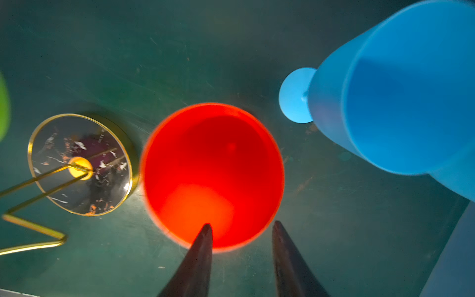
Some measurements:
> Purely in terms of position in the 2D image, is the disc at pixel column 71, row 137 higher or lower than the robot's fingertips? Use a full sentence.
In the 2D image, the disc at pixel column 71, row 137 appears higher than the robot's fingertips.
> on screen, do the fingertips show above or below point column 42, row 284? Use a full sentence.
In the photo, the fingertips are above point column 42, row 284.
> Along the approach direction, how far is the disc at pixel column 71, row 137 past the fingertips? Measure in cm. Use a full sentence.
The approach depth from the fingertips to the disc at pixel column 71, row 137 is about 15.7 centimetres.
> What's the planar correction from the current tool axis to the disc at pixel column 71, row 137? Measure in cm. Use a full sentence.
In the end effector's frame, pointing the fingers straight at the disc at pixel column 71, row 137 calls for a shift of 24.1 centimetres to the left and 2.4 centimetres down.
